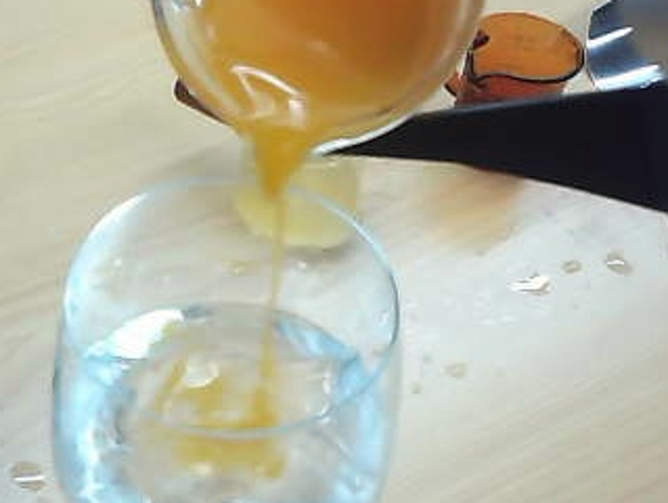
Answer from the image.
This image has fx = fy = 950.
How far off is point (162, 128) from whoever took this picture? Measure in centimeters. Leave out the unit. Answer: 51.0
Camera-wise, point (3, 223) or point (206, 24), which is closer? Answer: point (206, 24)
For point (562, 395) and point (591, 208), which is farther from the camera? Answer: point (591, 208)
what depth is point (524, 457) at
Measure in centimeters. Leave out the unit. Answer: 39.8
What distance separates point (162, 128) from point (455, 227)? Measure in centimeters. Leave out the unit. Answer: 16.5
